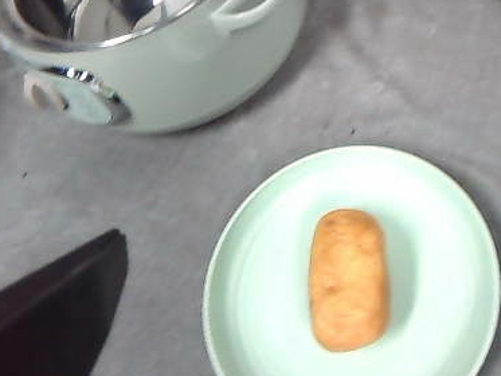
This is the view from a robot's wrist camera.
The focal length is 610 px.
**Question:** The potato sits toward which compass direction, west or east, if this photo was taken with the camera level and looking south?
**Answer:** west

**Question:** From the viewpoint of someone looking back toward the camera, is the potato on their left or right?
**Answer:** left

